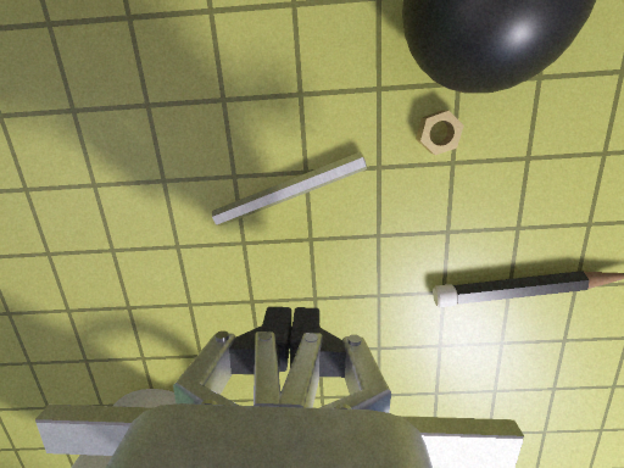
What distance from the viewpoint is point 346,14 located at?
0.469ft

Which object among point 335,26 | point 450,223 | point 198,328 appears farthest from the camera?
point 198,328

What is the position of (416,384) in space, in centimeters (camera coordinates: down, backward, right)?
(8.8, -20.7, 6.1)

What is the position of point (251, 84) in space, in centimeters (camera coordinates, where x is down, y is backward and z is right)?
(-6.4, -15.3, -2.6)

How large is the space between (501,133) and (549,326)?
0.109 m

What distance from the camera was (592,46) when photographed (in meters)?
0.145

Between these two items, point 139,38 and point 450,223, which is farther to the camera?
point 450,223

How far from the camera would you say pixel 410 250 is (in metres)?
0.178

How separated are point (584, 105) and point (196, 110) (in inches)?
6.61

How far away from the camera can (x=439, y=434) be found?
0.091 meters

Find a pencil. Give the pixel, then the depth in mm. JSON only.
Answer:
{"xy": [521, 287], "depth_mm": 173}

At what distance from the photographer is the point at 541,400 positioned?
209 millimetres

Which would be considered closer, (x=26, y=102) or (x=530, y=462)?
(x=26, y=102)

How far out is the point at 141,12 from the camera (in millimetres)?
144

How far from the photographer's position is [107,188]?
170 mm

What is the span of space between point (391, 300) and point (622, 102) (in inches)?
5.26

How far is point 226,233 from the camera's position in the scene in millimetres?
177

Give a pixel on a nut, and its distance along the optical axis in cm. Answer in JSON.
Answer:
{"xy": [450, 137], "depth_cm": 15.4}

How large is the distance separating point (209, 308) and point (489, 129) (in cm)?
16.3
